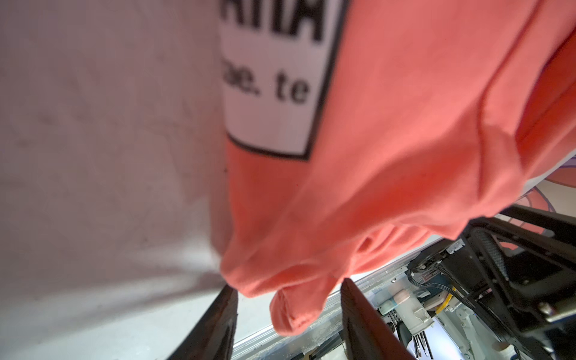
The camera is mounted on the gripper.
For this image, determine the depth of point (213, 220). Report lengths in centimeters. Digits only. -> 6.2
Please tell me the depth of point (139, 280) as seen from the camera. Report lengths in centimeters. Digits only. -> 6.5
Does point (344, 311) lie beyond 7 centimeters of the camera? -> yes
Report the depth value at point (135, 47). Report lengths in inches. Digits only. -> 1.2
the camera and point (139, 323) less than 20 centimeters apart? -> yes
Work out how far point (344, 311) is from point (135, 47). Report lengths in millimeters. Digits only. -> 109
